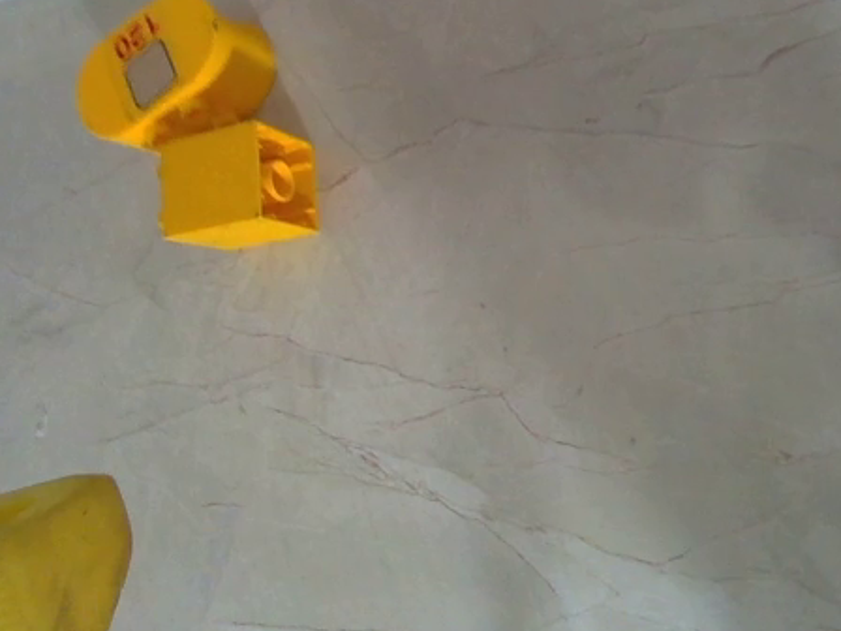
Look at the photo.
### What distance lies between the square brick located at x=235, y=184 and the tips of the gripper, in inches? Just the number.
6.3

